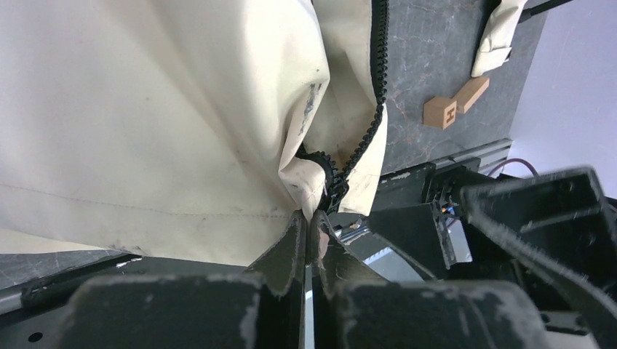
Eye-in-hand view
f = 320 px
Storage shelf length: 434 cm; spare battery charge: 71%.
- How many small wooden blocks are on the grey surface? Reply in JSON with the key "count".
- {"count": 2}
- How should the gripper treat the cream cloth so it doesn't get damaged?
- Hold it gently by a fold and move it slowly, without yanking on the zipper.
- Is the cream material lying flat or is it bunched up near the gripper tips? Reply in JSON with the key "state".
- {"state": "bunched up"}
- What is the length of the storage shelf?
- 434 cm
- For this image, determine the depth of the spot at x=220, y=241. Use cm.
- 19.5cm
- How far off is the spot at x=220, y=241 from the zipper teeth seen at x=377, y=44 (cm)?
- 14.3cm
